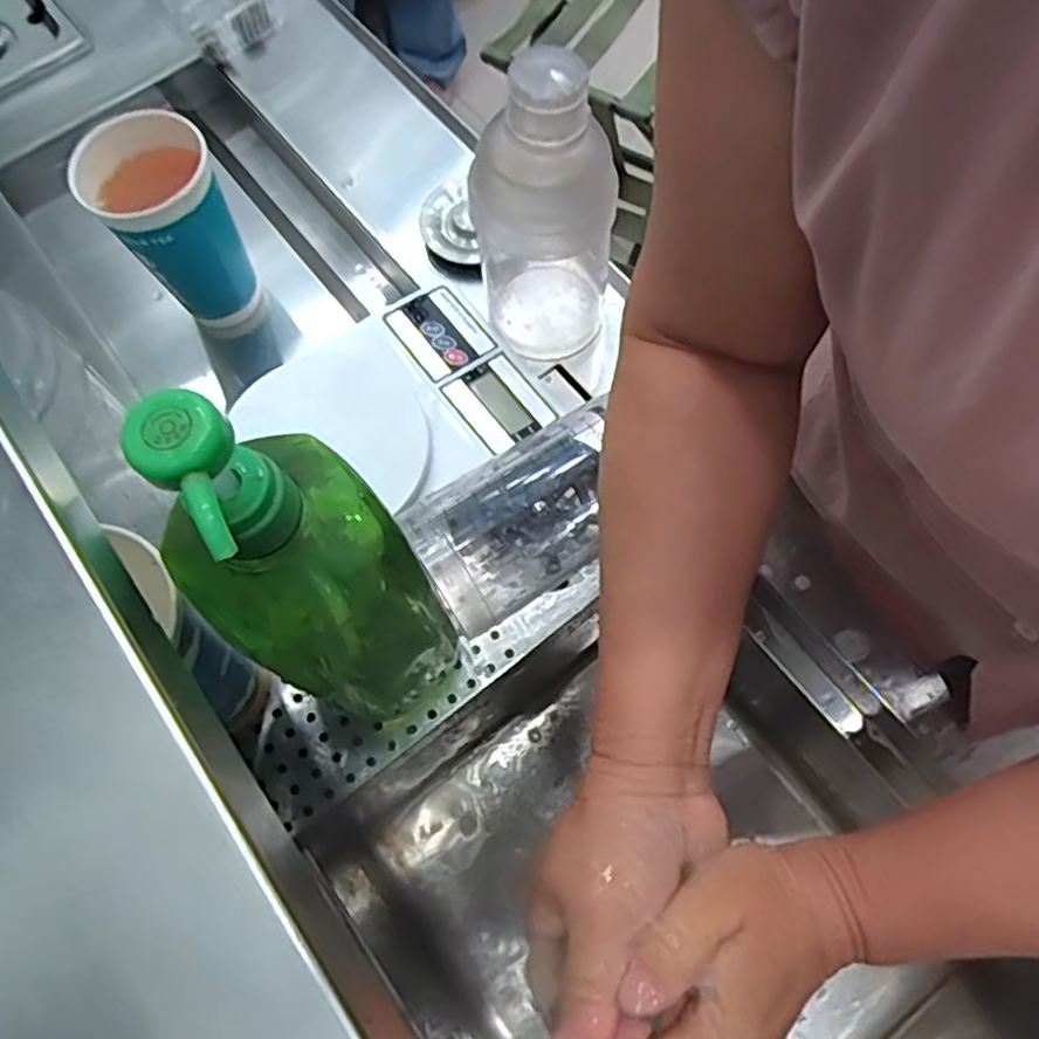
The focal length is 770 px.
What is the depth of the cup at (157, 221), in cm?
55.6
